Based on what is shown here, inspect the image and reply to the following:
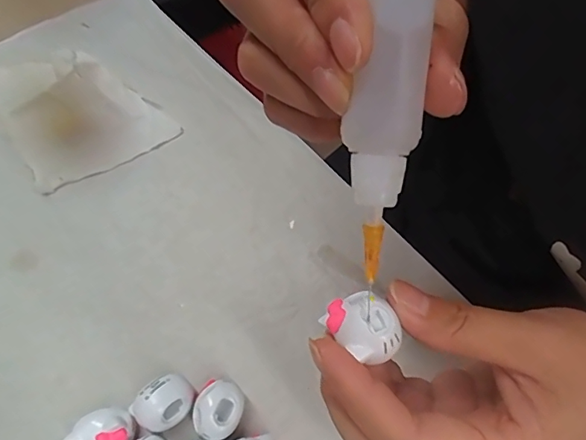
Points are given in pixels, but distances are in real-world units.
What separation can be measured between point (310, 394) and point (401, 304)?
0.10 metres

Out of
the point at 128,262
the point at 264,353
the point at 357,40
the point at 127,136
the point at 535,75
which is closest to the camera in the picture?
the point at 357,40

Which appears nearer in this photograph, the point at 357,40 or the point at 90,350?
the point at 357,40

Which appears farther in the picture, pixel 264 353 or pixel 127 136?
pixel 127 136

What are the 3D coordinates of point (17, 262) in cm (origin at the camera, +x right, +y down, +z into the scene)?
(-14.3, 2.3, 27.0)

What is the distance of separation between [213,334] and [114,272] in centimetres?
6.4

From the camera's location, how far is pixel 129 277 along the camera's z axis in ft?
0.86

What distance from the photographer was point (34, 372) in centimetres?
24.3

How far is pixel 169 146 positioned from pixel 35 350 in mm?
128

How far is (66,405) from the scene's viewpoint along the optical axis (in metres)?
0.23

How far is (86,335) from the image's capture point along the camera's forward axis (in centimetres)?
25.0

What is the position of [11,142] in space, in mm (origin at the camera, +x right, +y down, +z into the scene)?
(-160, -43, 301)

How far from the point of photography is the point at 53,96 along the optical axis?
31.0cm

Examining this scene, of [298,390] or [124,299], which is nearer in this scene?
[298,390]

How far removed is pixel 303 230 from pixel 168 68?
0.465 feet

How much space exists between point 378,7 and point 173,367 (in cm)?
18.8

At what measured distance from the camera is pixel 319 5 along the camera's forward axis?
131mm

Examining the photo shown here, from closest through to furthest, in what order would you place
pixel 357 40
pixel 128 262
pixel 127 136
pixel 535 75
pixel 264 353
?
pixel 357 40 → pixel 535 75 → pixel 264 353 → pixel 128 262 → pixel 127 136

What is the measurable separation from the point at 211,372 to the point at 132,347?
4.2 cm

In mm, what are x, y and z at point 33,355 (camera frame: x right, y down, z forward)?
(-126, 67, 247)

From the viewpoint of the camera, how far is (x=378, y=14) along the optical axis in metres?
0.13

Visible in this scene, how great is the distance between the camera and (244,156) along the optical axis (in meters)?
0.28

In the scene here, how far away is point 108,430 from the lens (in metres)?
0.21
